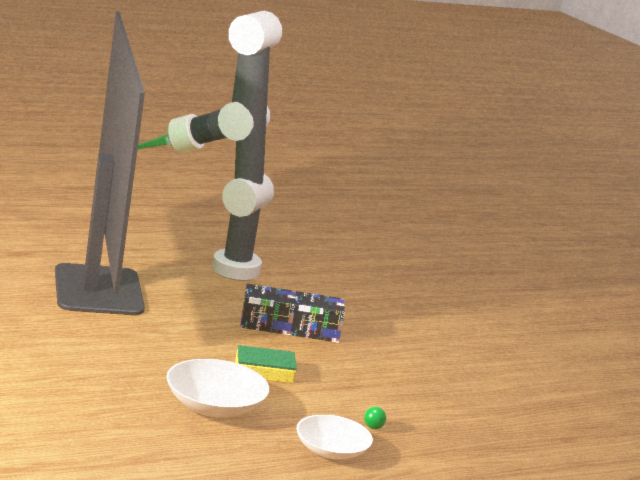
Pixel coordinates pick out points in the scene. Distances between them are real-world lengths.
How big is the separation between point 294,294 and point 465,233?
85.6 cm

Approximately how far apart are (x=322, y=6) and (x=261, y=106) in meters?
3.20

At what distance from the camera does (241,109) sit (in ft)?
9.56

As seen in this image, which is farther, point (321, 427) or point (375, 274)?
point (375, 274)

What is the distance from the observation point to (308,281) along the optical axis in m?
3.08

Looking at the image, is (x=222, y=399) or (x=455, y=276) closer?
(x=222, y=399)

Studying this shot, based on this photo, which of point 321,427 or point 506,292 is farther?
point 506,292

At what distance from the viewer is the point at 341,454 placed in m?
2.32

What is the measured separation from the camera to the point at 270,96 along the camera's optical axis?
4487 millimetres

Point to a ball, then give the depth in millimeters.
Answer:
(375,417), 2459 millimeters

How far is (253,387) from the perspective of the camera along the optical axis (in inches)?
98.18

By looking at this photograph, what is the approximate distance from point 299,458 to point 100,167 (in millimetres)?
737

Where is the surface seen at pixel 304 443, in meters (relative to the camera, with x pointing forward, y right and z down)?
(2.342, -0.026, 0.337)

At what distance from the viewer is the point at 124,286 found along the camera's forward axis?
112.45 inches

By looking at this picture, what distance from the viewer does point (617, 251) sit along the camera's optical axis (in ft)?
11.90

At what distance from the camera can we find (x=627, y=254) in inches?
142.45

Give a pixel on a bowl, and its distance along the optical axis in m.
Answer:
[217, 387], 2.510 m

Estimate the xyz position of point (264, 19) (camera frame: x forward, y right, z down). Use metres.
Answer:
(2.865, -0.113, -0.447)

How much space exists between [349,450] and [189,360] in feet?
1.11
